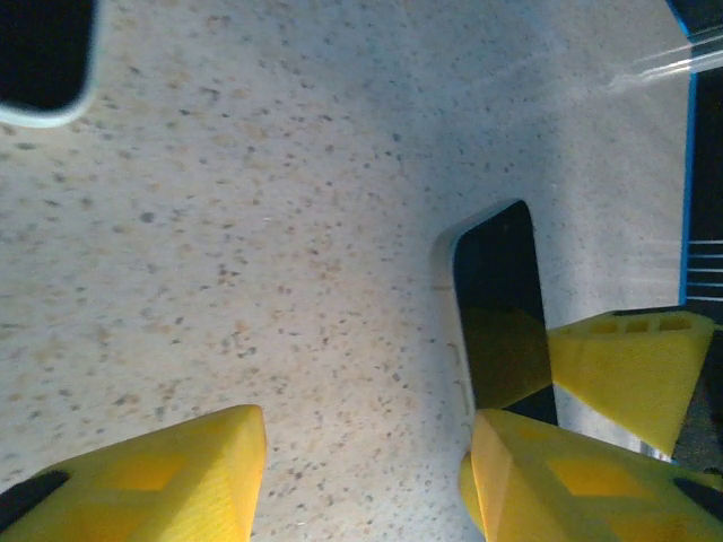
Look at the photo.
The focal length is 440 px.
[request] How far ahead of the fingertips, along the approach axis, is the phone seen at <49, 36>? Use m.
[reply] About 0.045 m
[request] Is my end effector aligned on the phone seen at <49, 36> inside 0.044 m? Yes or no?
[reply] No
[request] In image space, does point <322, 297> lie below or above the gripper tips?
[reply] Above
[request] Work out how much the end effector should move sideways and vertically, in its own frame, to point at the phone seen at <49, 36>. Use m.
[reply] Left 0.074 m, up 0.075 m
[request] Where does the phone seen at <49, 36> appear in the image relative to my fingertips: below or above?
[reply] Above
